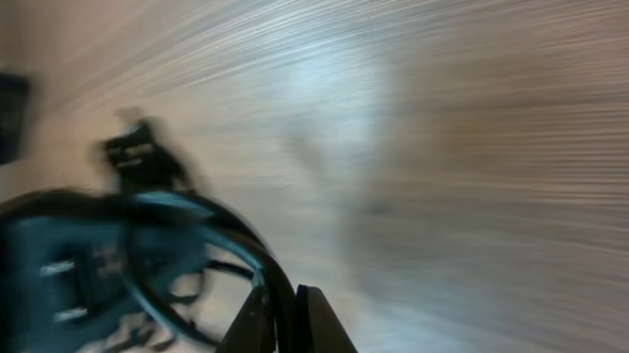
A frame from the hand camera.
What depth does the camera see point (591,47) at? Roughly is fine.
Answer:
The camera is 20 cm from point (591,47).
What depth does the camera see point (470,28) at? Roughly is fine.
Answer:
The camera is 23 cm from point (470,28).
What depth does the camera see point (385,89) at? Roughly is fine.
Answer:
The camera is 27 cm from point (385,89).
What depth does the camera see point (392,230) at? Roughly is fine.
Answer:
The camera is 28 cm from point (392,230).
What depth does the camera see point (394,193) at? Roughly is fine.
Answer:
The camera is 28 cm from point (394,193).
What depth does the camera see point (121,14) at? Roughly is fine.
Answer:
The camera is 48 cm from point (121,14).
